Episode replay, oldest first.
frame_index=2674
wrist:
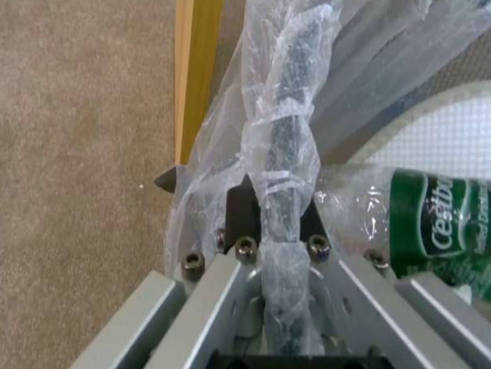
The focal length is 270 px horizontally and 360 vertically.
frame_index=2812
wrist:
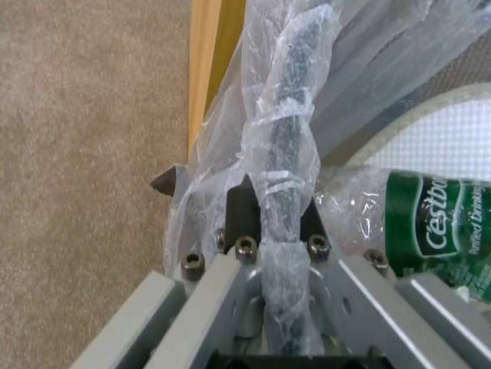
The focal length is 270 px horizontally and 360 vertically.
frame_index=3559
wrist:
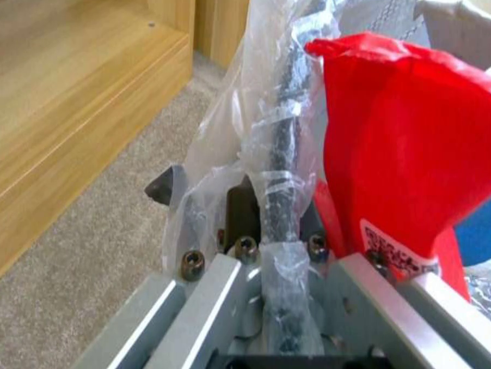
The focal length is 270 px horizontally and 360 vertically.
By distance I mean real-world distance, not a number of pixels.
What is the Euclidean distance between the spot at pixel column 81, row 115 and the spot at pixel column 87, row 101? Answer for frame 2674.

2.6 centimetres

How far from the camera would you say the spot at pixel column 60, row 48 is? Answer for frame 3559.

44.0 centimetres

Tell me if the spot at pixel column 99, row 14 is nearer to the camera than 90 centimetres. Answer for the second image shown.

yes

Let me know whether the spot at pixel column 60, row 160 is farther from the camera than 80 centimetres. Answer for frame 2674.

no

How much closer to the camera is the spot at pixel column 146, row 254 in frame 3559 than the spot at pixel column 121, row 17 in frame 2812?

15.7 centimetres

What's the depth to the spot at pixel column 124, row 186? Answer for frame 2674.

41.8 centimetres

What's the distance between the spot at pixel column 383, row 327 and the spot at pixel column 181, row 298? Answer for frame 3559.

5.8 centimetres

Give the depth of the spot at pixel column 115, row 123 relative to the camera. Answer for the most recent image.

43.8 centimetres

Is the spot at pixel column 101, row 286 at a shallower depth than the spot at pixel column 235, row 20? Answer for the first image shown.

yes

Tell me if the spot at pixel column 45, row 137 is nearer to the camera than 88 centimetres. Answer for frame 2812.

yes

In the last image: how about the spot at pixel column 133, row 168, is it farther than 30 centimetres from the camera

yes

